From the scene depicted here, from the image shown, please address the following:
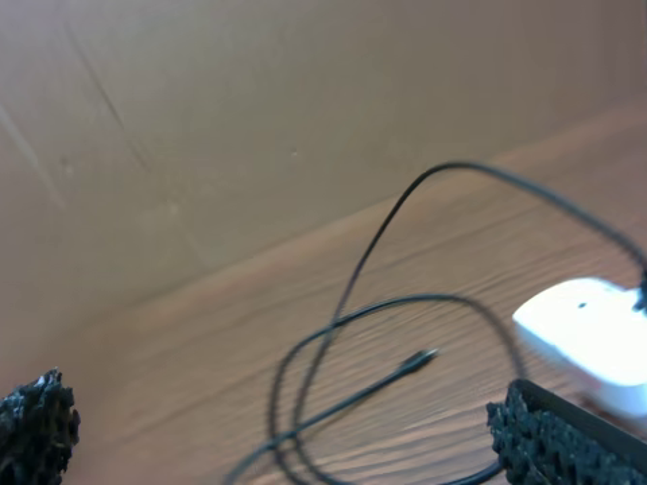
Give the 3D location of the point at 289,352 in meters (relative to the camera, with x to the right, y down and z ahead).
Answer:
(-0.033, 0.105, 0.416)

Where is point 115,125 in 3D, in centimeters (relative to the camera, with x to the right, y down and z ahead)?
(-27.3, -15.3, 55.2)

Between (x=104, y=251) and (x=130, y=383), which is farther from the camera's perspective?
(x=104, y=251)

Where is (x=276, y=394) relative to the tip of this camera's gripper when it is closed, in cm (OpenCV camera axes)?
(-3.3, 9.6, 27.8)

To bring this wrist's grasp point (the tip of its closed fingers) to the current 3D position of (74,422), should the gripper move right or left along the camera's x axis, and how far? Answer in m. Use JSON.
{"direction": "left", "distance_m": 0.047}

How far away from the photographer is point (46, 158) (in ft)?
1.833

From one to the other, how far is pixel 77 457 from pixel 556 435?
0.459m

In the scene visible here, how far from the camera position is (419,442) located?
0.288 metres

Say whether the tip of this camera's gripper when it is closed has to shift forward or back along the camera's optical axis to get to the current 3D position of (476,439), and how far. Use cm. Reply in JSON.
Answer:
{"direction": "forward", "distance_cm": 18.0}

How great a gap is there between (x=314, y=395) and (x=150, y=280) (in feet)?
1.284

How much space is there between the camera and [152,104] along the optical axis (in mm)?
546

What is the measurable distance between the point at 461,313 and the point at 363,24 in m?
0.368

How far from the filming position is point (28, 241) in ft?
1.977

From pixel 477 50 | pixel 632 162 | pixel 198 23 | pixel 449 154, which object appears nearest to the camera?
pixel 632 162

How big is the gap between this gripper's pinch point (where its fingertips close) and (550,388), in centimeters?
25.0

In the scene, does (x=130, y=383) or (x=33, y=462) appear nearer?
(x=33, y=462)

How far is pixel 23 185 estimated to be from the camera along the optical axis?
1.871 ft

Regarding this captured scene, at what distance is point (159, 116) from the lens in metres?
0.553

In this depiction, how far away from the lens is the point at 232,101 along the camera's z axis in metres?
0.555

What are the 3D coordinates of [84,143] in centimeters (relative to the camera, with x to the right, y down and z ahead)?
(-31.8, -13.2, 55.7)

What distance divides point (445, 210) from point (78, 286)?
0.538 metres

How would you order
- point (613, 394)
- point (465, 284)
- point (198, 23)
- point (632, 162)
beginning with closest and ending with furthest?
point (613, 394)
point (465, 284)
point (632, 162)
point (198, 23)

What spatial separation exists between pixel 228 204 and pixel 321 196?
0.131 m

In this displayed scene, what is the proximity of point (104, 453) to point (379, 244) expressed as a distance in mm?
358

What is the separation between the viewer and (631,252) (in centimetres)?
36.1

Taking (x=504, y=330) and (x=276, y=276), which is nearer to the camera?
(x=504, y=330)

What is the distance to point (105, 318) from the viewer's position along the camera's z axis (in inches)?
25.97
